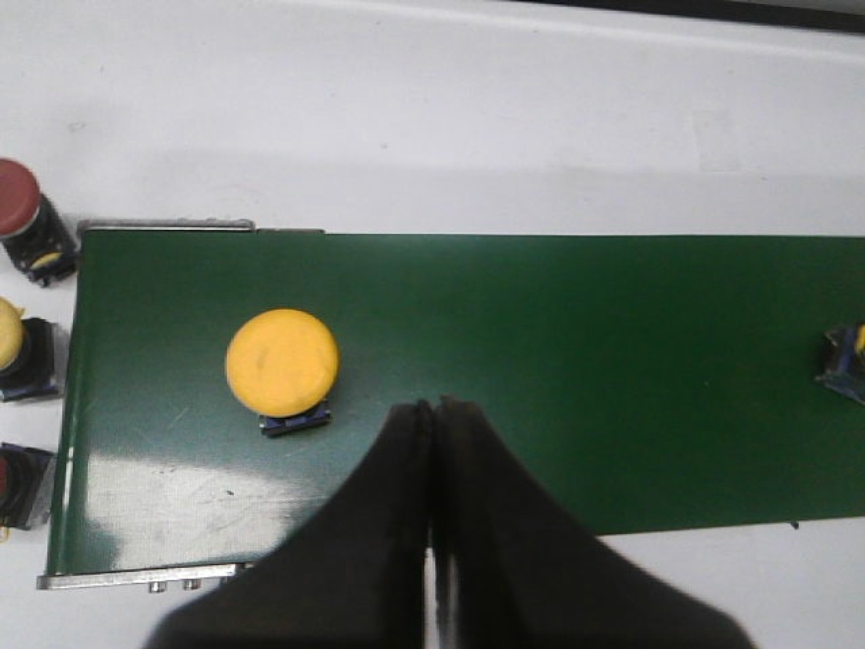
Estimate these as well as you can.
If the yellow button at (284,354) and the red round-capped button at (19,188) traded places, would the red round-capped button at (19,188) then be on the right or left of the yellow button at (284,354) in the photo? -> right
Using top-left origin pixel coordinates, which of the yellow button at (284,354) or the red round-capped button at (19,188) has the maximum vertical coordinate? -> the yellow button
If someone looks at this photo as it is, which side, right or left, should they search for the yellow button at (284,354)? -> left
